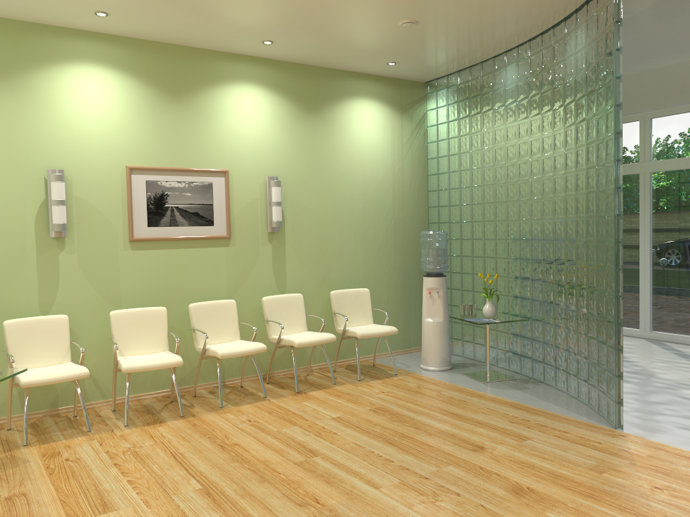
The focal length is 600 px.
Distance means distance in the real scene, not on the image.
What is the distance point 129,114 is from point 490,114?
12.1 feet

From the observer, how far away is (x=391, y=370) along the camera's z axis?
6504 millimetres

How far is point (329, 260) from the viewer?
672cm

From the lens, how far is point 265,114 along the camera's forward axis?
6235 mm

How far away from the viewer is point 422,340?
654 centimetres

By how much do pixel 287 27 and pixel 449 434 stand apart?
3704 mm

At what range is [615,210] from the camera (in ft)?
14.4

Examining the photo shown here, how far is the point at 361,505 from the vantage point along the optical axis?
333cm

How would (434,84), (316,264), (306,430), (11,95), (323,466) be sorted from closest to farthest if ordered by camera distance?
(323,466)
(306,430)
(11,95)
(316,264)
(434,84)

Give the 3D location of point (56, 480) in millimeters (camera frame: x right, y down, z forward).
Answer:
(-1824, 1406, 3784)

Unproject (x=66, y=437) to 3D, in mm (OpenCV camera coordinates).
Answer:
(-2143, 1376, 4596)

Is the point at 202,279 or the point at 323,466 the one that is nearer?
the point at 323,466

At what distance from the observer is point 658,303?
7820 millimetres

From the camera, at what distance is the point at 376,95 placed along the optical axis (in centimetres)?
702

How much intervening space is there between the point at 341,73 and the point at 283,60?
2.44 ft

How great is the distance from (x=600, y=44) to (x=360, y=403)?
3542 mm

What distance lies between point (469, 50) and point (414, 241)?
2.34 metres

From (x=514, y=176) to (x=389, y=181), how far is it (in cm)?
158

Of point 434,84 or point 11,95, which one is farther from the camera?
point 434,84

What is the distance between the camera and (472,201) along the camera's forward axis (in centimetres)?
681

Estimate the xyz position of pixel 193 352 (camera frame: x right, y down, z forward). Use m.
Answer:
(-1.49, 0.92, 5.87)

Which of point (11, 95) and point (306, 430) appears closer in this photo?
point (306, 430)

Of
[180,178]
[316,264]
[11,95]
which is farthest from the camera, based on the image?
[316,264]
